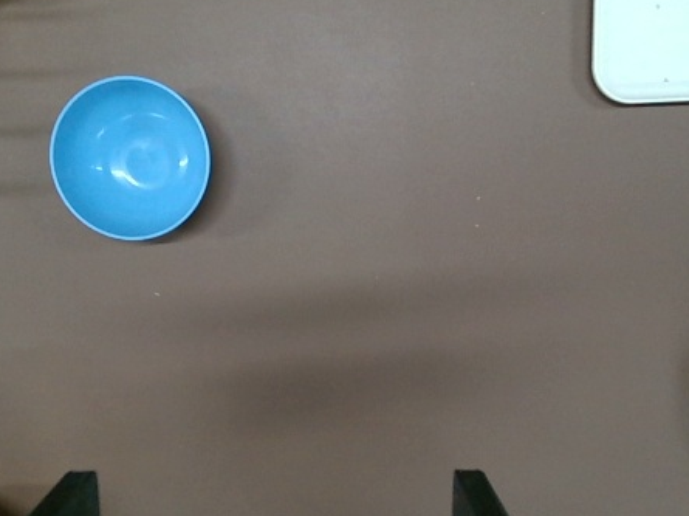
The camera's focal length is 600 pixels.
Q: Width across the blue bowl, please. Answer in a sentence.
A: Width-wise, the blue bowl comes in at 132 millimeters.
